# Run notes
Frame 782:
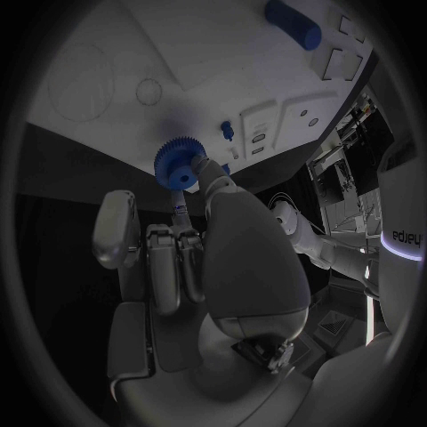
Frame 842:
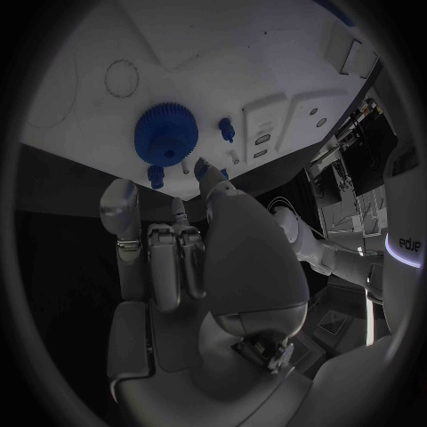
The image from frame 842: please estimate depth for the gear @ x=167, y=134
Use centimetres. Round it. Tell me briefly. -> The camera is 8cm from the gear @ x=167, y=134.
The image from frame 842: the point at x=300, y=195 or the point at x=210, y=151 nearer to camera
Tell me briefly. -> The point at x=210, y=151 sits closer.
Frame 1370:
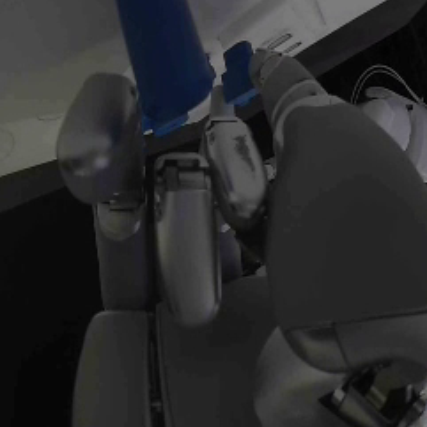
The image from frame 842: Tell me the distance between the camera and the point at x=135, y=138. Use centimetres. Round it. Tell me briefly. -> About 8cm.
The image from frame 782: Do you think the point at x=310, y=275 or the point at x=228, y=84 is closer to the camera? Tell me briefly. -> Should be the point at x=228, y=84.
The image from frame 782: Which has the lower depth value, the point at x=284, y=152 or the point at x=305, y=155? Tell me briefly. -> That's the point at x=284, y=152.
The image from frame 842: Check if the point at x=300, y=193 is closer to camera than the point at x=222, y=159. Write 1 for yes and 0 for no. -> 0
